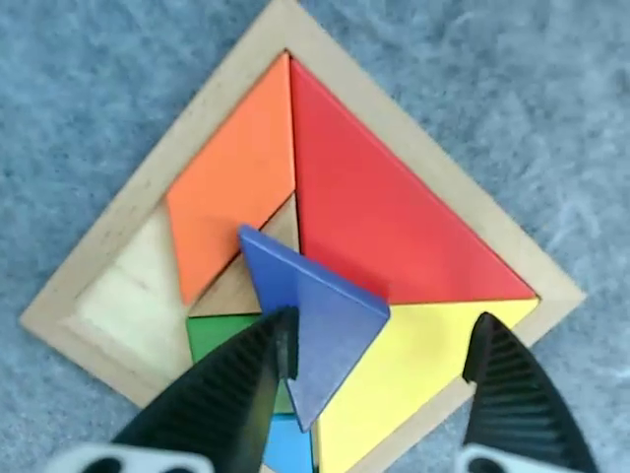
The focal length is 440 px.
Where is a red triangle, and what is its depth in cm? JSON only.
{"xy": [375, 226], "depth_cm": 12.2}
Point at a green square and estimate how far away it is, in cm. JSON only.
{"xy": [209, 332], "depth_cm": 13.1}
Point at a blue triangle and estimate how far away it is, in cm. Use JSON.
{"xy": [342, 315], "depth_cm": 12.0}
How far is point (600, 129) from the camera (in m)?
0.12
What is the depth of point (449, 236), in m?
0.12
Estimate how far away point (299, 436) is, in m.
0.14
